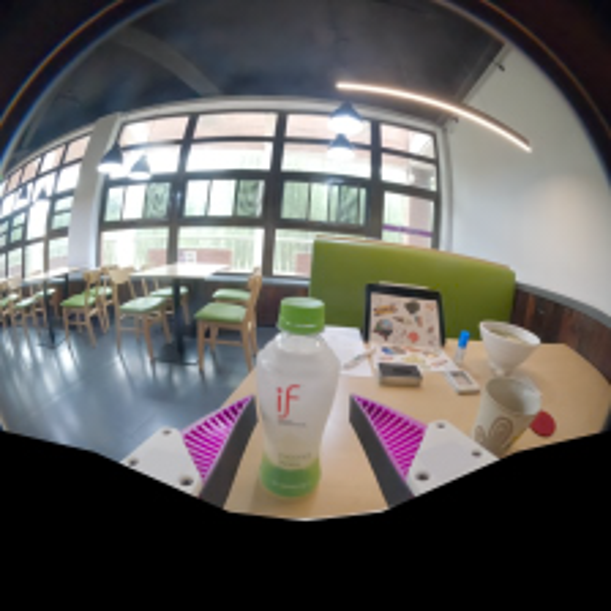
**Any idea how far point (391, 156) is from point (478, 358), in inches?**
roughly 143 in

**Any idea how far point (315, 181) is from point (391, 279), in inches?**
roughly 98 in

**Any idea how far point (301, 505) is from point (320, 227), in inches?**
roughly 129 in

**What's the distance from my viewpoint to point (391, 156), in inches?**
Somewhere near 120 in.

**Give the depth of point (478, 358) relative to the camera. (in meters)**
Estimated at 0.51 m.

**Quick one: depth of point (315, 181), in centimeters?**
Somewhere near 305 cm.

